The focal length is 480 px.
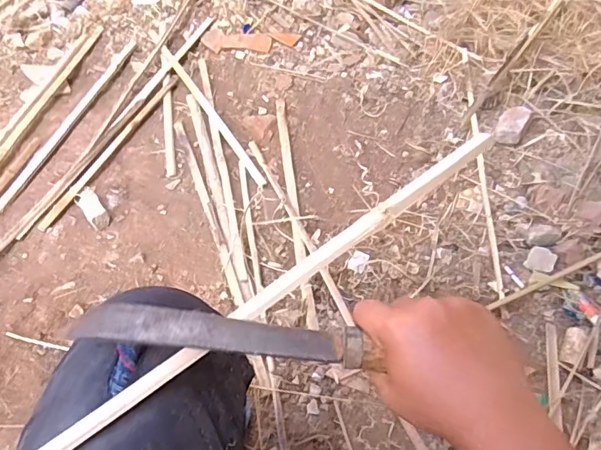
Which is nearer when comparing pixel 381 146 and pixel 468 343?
pixel 468 343

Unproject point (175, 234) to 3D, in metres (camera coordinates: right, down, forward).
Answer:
(-0.268, 0.021, 1.017)

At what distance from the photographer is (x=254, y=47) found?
1.432 metres

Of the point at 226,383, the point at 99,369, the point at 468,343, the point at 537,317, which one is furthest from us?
the point at 537,317

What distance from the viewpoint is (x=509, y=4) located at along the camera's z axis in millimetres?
1374

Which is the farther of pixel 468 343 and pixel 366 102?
pixel 366 102

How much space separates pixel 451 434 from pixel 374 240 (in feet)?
2.375

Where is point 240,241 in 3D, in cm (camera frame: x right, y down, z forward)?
(-12.5, 3.3, 98.9)

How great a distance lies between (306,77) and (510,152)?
1.869 feet

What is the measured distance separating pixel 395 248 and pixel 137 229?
550mm

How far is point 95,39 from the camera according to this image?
4.821ft

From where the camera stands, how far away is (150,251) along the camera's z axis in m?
0.990

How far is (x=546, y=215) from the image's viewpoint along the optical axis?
1040mm

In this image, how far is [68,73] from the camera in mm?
1363

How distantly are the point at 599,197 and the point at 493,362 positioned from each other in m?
0.892

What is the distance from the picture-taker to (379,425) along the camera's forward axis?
2.529 feet

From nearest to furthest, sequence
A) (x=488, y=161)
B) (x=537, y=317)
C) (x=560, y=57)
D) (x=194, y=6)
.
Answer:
(x=537, y=317) → (x=488, y=161) → (x=560, y=57) → (x=194, y=6)

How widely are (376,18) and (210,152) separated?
0.714m

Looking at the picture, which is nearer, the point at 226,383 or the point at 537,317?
the point at 226,383

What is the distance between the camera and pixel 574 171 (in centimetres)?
109.9

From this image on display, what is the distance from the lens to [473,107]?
1.215 m

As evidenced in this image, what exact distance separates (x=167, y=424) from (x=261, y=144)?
878mm

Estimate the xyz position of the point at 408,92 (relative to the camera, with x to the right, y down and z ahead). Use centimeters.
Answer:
(28.9, -35.9, 131.7)
